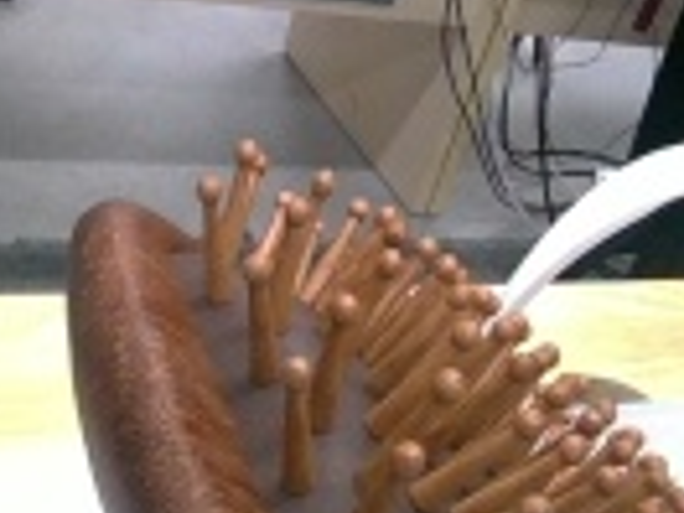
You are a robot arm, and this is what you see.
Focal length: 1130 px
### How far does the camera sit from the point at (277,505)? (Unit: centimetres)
8.8

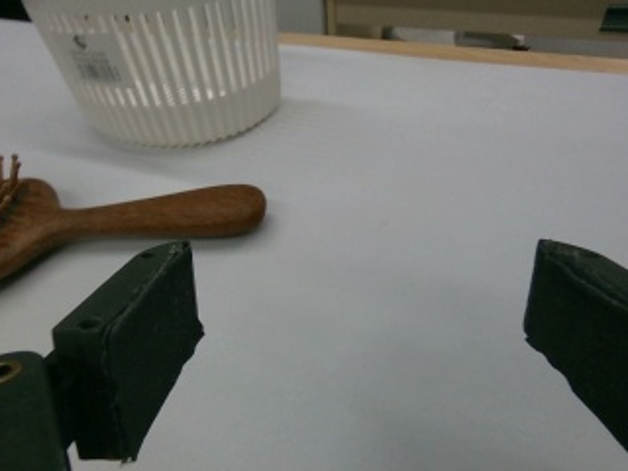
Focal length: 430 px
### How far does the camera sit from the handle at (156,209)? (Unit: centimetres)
20.8

